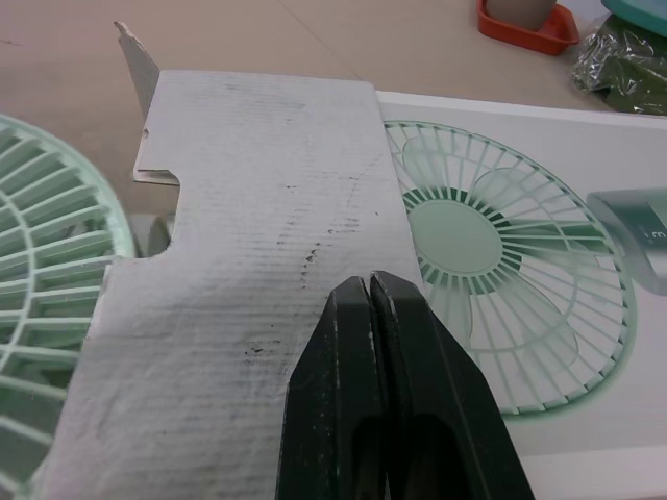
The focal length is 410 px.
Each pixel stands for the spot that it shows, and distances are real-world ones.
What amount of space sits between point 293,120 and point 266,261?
0.05 metres

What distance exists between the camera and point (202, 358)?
8.8 cm

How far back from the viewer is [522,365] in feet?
0.31

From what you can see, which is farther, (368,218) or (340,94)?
(340,94)

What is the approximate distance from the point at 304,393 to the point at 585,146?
14.6 cm

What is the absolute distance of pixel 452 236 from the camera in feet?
0.38

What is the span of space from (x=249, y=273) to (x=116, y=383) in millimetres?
38

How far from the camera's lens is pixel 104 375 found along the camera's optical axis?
3.25 inches

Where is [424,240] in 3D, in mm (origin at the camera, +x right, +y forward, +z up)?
(24, 111, 3)

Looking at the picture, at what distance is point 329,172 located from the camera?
12.0 cm

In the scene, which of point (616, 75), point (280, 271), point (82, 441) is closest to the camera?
point (82, 441)

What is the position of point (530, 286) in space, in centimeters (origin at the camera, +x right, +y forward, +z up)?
(5.2, 10.9, -1.0)

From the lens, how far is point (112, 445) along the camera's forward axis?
76 mm

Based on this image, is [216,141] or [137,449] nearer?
[137,449]

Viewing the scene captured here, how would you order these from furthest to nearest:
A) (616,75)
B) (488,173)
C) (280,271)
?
(616,75) → (488,173) → (280,271)

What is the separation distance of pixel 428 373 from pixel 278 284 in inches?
2.01

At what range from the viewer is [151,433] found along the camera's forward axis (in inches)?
3.09

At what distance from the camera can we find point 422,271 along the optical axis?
4.14 inches

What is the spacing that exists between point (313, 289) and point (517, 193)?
74 millimetres

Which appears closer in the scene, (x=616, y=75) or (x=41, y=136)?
(x=41, y=136)

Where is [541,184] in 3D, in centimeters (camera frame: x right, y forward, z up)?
(6.7, 13.5, 2.1)

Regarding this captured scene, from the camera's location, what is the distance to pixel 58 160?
12.1cm

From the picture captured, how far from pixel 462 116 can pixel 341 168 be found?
0.06 meters
